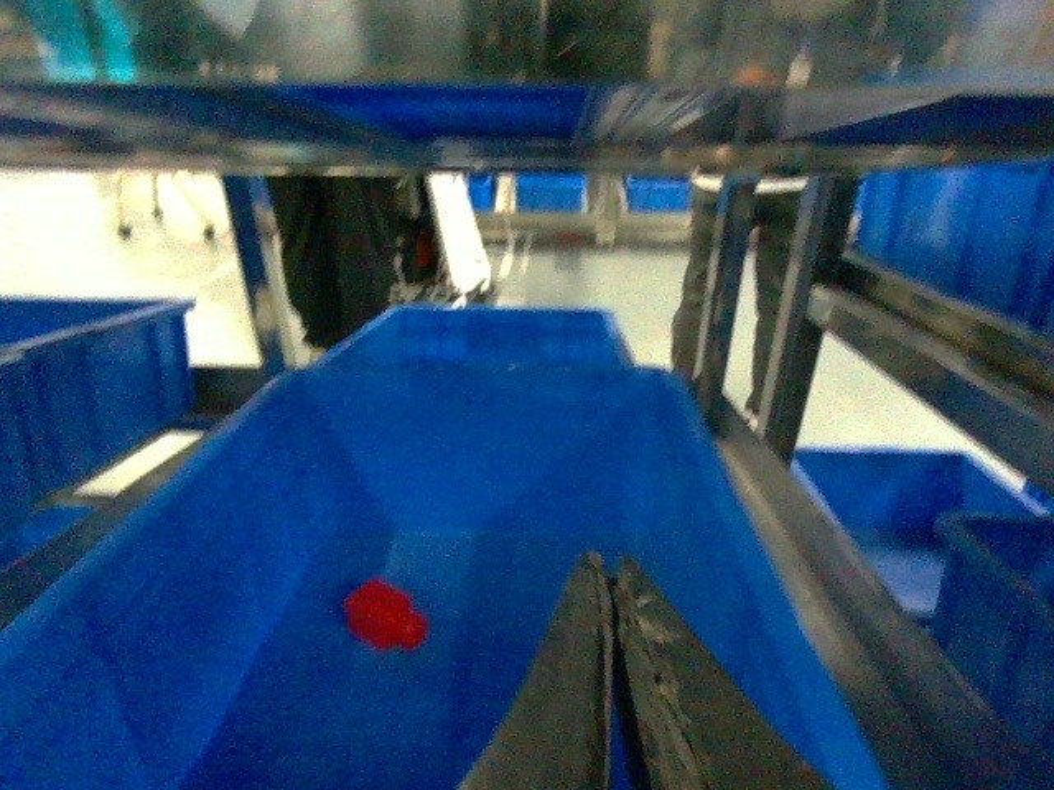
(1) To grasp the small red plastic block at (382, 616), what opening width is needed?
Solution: About 44 mm
